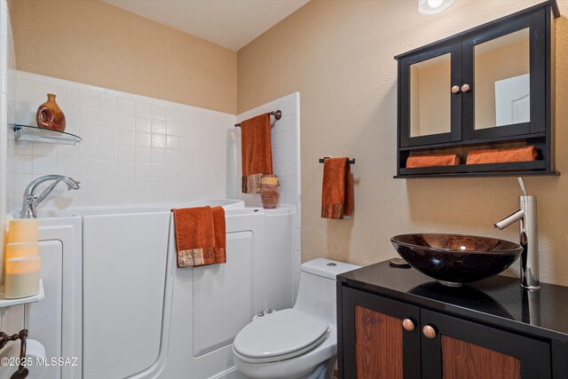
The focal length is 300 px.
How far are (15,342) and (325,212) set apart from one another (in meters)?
1.54

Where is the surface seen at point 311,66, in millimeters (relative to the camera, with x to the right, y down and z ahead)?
(202, -892, 2152)

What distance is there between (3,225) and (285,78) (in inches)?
76.5

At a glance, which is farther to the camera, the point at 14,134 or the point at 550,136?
the point at 14,134

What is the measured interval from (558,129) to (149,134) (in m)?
2.50

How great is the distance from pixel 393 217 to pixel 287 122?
113 centimetres

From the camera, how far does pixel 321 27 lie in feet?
6.82

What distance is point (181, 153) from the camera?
8.48 feet

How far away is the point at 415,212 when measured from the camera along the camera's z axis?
1.54m

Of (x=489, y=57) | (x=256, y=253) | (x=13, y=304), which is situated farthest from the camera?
(x=256, y=253)

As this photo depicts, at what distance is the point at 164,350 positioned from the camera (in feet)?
5.33

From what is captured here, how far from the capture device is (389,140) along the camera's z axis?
166 centimetres

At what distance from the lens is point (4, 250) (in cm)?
114

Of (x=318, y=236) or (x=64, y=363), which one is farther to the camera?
(x=318, y=236)

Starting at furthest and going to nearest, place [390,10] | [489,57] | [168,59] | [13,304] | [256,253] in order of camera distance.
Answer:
[168,59] > [256,253] > [390,10] > [489,57] > [13,304]

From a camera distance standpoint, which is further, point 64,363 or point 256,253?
point 256,253

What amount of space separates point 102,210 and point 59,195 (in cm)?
27

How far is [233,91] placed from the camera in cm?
296

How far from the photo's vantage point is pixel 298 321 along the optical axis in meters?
1.62

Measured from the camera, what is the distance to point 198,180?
8.84 ft

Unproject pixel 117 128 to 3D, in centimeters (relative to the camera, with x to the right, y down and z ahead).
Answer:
(-126, -46, 226)

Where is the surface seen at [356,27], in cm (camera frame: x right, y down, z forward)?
(45, -100, 185)

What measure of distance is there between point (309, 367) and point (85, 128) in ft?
6.93
